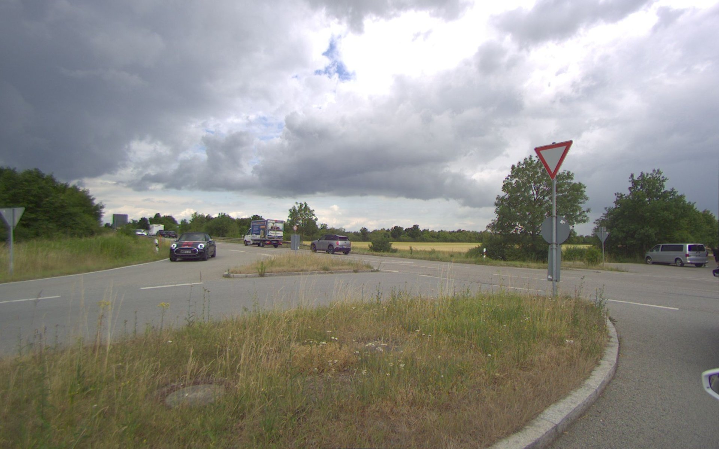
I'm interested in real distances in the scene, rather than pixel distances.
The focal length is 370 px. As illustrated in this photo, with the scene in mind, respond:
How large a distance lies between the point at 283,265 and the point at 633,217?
40.0m

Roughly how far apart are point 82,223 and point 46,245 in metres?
16.9

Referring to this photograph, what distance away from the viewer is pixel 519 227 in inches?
1294

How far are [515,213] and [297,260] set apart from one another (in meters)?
21.4

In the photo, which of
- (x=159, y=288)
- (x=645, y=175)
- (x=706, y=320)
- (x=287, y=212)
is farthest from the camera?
(x=287, y=212)

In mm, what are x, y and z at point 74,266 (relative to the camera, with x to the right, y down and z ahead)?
(-10853, 1410, 13908)

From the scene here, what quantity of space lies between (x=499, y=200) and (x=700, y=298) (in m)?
23.0

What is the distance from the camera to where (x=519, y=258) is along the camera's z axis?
24.7 m

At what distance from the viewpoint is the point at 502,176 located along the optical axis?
105 feet

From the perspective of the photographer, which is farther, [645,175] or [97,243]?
[645,175]

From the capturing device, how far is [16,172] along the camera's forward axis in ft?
103

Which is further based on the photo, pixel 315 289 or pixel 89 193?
pixel 89 193

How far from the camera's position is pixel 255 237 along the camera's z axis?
44.9 meters

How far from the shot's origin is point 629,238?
121 feet

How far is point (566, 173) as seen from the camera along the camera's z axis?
29.5 metres

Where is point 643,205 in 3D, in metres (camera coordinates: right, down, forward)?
(28.25, -2.04, 36.97)

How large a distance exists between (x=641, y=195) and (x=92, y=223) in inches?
2041

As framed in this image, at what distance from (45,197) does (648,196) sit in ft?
181

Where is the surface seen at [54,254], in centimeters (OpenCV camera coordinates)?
(-1373, 115, 1643)

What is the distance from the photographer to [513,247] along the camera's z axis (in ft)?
101

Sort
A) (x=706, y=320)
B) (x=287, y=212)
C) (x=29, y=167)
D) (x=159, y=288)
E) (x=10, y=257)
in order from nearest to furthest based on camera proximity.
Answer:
(x=706, y=320) → (x=159, y=288) → (x=10, y=257) → (x=29, y=167) → (x=287, y=212)

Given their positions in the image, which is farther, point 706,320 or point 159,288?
point 159,288

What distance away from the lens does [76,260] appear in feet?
53.8
